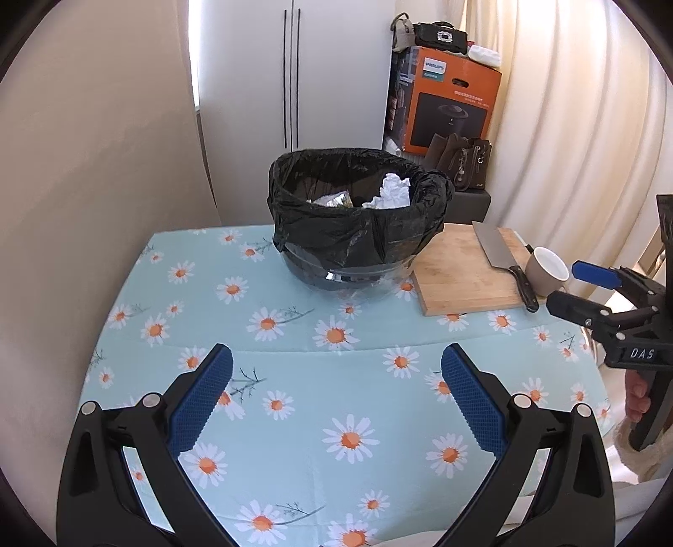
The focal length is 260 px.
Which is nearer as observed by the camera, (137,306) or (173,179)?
(137,306)

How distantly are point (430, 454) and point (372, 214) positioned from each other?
30.1 cm

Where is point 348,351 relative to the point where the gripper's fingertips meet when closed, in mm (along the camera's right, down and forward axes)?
(17, 75, 227)

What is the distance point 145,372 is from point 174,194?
1.961 feet

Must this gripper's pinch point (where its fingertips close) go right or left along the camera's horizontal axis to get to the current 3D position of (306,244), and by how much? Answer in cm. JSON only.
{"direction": "left", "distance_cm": 3.6}

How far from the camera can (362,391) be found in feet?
1.04

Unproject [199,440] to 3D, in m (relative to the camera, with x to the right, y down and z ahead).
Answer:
(-0.174, 0.212, 0.246)

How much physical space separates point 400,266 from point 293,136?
1177 millimetres

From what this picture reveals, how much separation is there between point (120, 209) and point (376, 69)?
1.25 m

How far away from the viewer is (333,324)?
38.9cm

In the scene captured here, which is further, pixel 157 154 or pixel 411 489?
pixel 157 154

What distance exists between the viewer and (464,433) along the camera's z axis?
267 mm

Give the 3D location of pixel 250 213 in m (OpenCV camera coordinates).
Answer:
(-0.542, -0.381, 1.546)

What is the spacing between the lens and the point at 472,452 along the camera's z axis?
0.24 meters

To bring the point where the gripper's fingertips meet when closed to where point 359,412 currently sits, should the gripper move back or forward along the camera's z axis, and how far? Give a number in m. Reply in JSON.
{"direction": "forward", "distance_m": 0.165}

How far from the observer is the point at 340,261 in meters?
0.30

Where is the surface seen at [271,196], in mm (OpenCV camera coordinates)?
(-87, -106, 336)

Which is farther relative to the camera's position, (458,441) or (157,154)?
(157,154)

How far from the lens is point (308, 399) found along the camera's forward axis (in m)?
0.30

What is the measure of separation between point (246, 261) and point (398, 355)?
324 millimetres

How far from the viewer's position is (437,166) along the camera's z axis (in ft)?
3.20

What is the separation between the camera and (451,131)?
0.99 m

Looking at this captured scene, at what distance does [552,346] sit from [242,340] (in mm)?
555

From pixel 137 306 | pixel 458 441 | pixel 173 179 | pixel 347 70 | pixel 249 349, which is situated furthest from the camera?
pixel 347 70

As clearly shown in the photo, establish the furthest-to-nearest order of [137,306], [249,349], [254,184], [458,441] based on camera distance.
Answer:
1. [254,184]
2. [137,306]
3. [249,349]
4. [458,441]

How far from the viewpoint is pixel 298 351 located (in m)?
0.35

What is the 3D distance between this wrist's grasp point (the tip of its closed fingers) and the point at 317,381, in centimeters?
22.2
